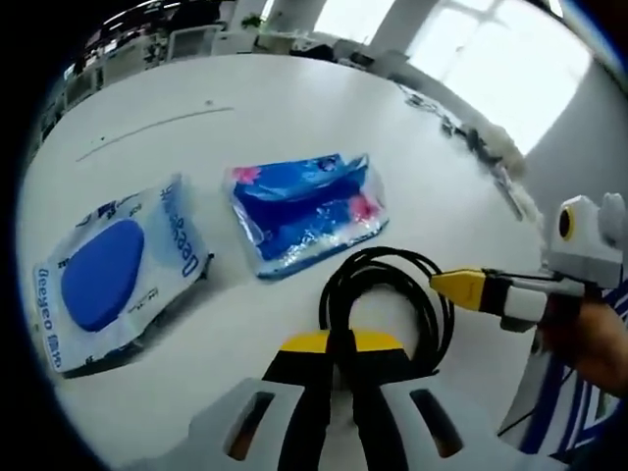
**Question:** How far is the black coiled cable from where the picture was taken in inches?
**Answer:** 6.3

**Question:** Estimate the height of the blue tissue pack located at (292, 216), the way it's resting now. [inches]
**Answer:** 1.6

